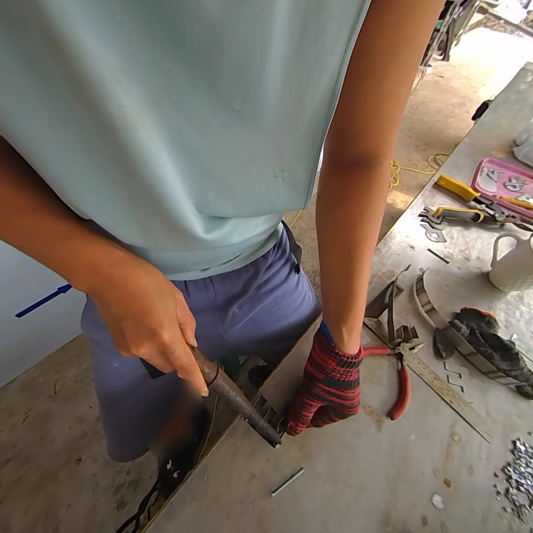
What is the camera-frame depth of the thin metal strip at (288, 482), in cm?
30.6
